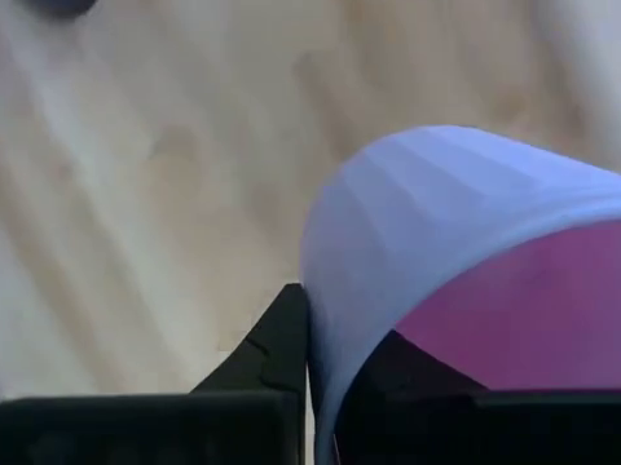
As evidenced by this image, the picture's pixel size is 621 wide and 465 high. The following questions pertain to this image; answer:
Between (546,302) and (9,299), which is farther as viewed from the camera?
(9,299)

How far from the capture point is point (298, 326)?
80mm

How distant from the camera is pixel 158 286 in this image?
0.310m

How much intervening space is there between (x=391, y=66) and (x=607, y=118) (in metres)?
0.164

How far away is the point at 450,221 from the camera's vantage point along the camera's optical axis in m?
0.076

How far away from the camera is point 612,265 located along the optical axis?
0.123m

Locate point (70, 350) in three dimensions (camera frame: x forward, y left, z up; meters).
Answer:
(0.310, 0.184, -0.091)

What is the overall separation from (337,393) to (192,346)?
27.1 cm

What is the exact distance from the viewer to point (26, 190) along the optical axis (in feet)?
0.975

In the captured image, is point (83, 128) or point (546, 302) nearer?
point (546, 302)

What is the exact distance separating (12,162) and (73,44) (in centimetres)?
9.7

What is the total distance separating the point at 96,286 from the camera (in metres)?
0.307

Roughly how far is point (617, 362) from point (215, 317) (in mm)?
252

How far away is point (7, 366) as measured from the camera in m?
0.307

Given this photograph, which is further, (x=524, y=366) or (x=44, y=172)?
(x=44, y=172)

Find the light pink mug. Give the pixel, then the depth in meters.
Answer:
(452, 221), 0.076 meters

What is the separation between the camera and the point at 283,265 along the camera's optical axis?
31.6 centimetres

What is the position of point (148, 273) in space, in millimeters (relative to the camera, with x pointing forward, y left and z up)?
(309, 122, -31)
